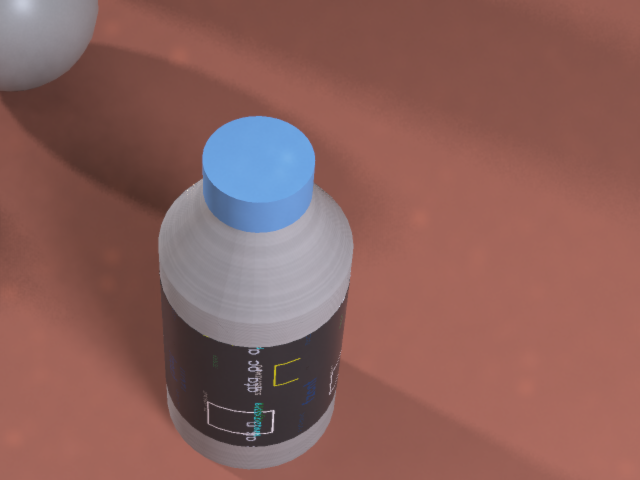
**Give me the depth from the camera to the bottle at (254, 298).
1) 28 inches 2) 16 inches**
2) 16 inches

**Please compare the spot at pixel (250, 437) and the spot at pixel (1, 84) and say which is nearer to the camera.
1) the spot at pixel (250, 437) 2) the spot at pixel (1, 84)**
1) the spot at pixel (250, 437)

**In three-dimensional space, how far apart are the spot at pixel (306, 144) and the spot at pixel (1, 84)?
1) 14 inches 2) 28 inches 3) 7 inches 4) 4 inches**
3) 7 inches

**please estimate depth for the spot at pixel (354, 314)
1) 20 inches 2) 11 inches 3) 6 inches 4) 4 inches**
1) 20 inches

